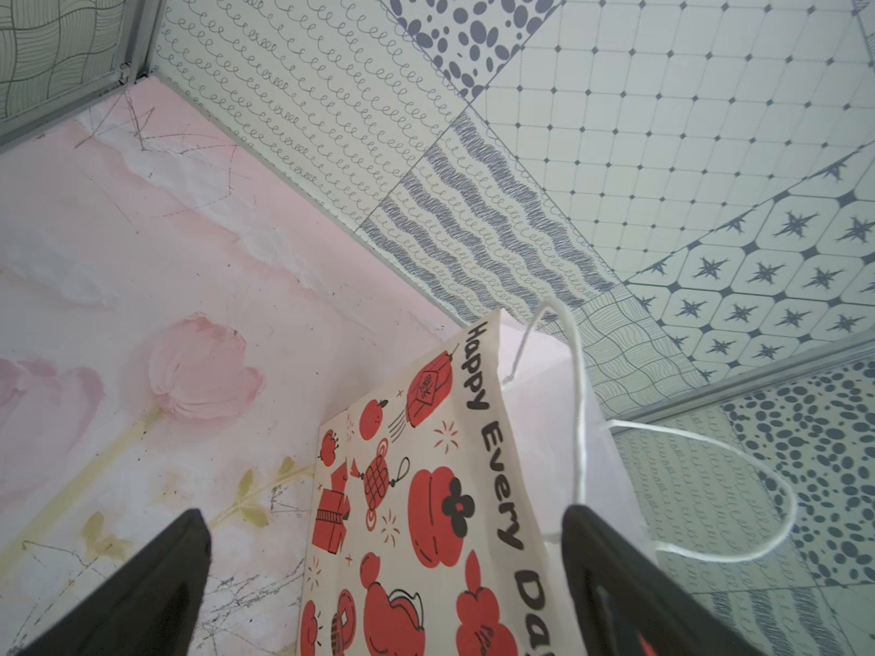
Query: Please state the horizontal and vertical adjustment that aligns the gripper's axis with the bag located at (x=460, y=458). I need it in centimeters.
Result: Go 4.8 centimeters right and 9.4 centimeters down.
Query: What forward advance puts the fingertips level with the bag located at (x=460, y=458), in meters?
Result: The bag located at (x=460, y=458) is 0.111 meters ahead.
